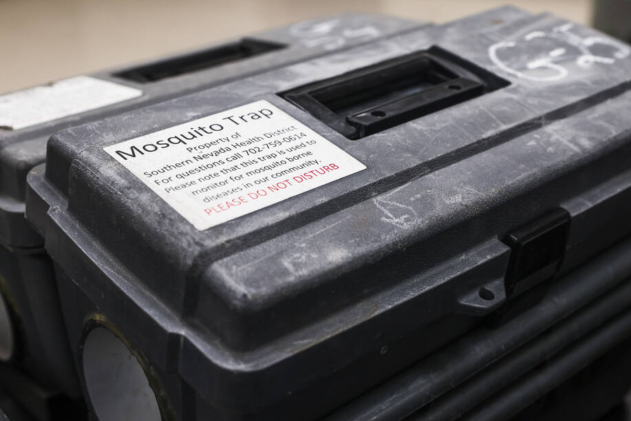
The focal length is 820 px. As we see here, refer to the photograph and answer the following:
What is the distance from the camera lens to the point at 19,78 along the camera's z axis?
8.74ft

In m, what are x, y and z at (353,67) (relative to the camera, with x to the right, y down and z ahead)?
(0.03, -0.11, 0.65)

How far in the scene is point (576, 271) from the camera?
59 cm

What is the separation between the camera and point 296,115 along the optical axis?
560 millimetres

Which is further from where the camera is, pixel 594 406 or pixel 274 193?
pixel 594 406

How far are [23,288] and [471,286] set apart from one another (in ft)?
1.09

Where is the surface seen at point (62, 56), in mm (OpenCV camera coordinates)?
(-880, -535, 2852)

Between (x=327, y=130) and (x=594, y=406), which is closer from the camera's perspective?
(x=327, y=130)

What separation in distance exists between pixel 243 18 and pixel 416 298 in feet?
9.38

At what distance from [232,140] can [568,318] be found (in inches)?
10.6

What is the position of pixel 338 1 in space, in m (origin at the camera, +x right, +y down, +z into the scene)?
(0.09, -0.84, 3.31)

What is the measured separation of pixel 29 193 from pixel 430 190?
0.26 m

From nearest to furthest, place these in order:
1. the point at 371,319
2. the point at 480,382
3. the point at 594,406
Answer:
the point at 371,319
the point at 480,382
the point at 594,406

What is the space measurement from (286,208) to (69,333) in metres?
0.22

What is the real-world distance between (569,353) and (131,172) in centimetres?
34

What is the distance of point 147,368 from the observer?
0.49 metres

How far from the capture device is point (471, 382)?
1.71ft

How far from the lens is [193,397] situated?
0.47 m

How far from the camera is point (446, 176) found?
1.67 ft

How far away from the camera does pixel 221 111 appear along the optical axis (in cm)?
55

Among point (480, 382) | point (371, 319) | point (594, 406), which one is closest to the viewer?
point (371, 319)

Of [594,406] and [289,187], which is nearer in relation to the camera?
[289,187]

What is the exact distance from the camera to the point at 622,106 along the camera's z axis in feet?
1.97
